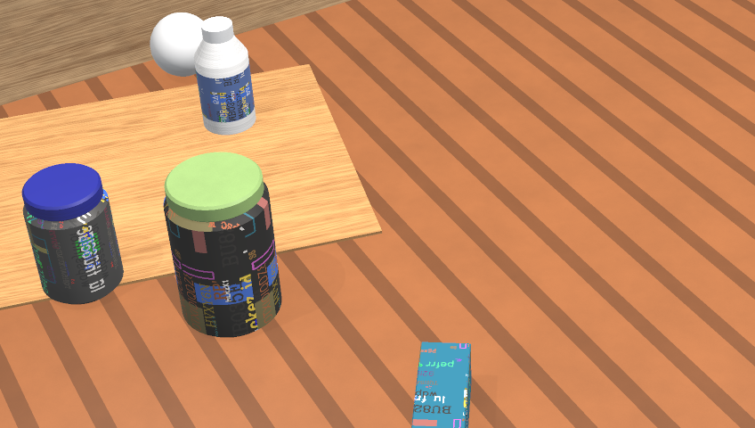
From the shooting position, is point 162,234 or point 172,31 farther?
point 172,31

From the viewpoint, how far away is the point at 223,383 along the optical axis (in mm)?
1078

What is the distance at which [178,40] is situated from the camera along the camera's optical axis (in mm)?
1403

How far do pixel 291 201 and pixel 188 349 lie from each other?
0.681 feet

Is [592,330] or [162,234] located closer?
[592,330]

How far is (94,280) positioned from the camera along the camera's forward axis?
1.14m

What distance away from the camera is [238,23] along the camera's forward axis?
308.1 cm

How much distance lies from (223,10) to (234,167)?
6.934ft

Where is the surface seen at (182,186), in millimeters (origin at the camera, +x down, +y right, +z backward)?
(-21, -152, -1062)

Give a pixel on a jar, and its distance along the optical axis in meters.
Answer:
(72, 234), 1.109 meters

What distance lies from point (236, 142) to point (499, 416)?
446 mm

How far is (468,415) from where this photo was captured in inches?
40.50

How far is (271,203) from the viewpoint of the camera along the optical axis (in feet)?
4.13

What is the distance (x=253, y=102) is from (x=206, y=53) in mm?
76

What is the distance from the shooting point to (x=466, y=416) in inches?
39.32

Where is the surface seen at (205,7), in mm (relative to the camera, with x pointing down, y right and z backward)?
(-475, -397, -3150)

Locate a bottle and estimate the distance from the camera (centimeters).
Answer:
(223,78), 131.6 centimeters

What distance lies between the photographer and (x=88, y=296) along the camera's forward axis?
1.15 meters

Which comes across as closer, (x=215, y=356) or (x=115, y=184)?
(x=215, y=356)
